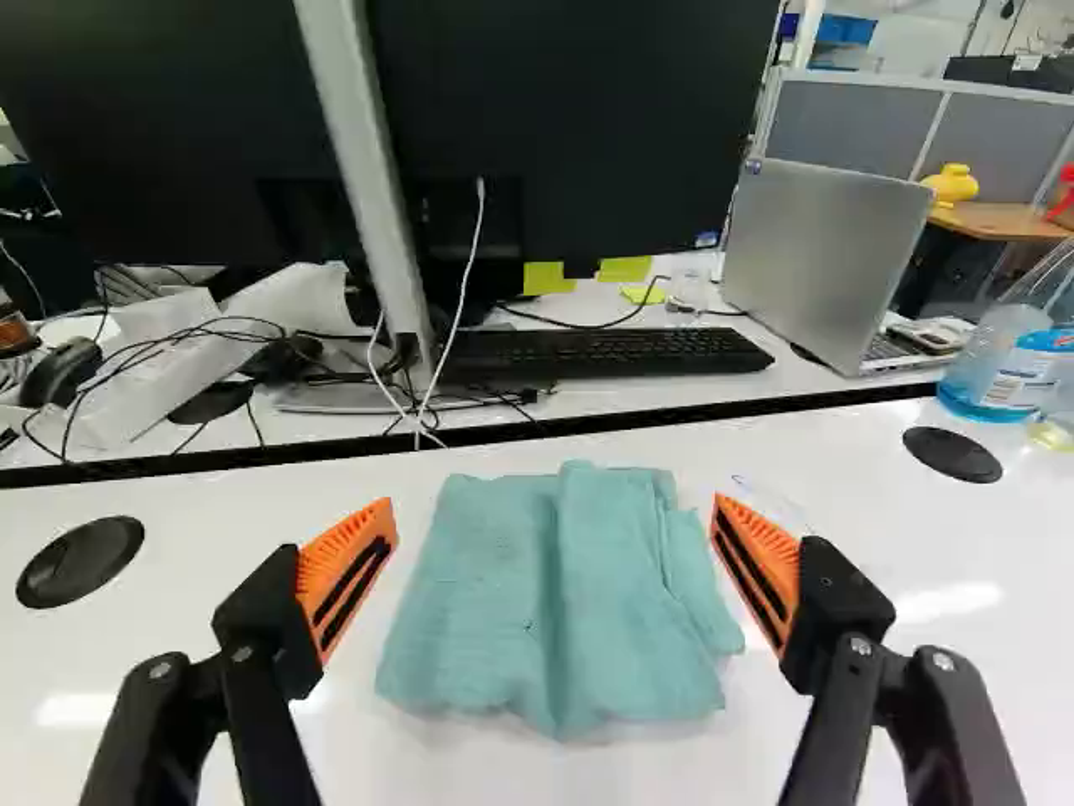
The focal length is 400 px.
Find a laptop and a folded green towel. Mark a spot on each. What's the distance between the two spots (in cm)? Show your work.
Laptop: pixel (823, 252), depth: about 52.5 cm
Folded green towel: pixel (554, 605), depth: about 27.3 cm
Difference in the image plane: about 49.8 cm
Depth difference = 52.5 - 27.3 = 25.2 cm
Straight-line distance = sqrt(difference in the image plane^2 + depth difference^2) = sqrt(49.8^2 + 25.2^2) = 55.8 cm
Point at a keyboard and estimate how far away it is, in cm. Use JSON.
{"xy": [606, 353], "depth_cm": 52.6}
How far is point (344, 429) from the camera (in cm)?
43.8
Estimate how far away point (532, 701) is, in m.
0.23
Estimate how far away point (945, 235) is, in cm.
183.4
